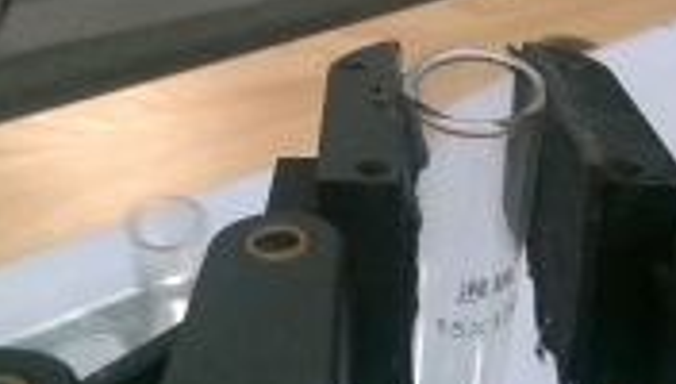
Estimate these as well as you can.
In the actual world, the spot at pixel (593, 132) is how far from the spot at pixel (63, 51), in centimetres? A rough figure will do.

Around 160 centimetres.

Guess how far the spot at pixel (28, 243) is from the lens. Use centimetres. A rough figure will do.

Around 34 centimetres.

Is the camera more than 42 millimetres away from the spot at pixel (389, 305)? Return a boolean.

True

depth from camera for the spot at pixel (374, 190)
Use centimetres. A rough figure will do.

Around 8 centimetres.

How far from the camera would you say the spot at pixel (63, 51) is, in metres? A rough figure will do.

Around 1.57 metres.

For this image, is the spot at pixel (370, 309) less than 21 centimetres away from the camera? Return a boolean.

True

